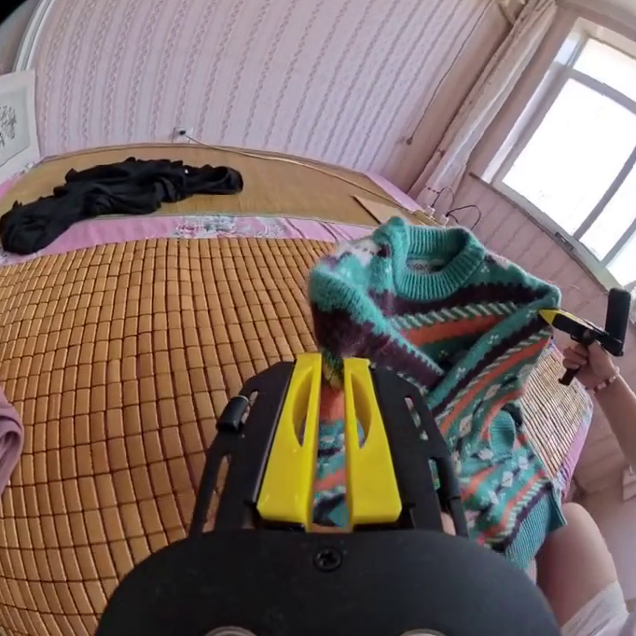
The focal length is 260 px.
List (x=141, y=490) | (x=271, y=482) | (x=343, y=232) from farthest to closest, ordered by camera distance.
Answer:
(x=343, y=232), (x=141, y=490), (x=271, y=482)

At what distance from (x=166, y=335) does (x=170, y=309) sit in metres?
0.05

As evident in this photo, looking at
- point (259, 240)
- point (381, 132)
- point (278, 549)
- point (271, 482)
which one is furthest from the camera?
point (381, 132)

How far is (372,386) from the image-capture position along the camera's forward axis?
98 millimetres

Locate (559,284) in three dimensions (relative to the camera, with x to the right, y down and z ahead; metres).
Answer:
(1.322, -0.234, 1.068)

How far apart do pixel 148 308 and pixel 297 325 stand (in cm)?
23.2

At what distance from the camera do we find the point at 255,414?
0.277ft

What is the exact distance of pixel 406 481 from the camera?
0.06 meters

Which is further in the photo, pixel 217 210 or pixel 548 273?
pixel 548 273

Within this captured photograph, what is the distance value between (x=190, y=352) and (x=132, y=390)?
0.09 meters

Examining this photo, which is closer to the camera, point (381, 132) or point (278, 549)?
point (278, 549)

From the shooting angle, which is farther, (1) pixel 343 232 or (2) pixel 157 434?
(1) pixel 343 232

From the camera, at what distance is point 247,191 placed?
2.489ft

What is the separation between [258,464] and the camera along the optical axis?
0.07 meters

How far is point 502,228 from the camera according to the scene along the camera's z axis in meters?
1.34

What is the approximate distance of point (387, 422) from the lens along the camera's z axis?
3.16 inches

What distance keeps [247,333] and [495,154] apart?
1.85 meters

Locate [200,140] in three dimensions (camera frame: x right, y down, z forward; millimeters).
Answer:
(-578, -882, 1075)

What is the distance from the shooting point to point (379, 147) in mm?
1445

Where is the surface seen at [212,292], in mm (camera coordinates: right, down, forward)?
(-173, -45, 415)

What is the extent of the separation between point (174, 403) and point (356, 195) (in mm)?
1054

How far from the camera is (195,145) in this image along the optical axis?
40.27 inches

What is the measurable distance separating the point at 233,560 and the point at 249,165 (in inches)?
45.87
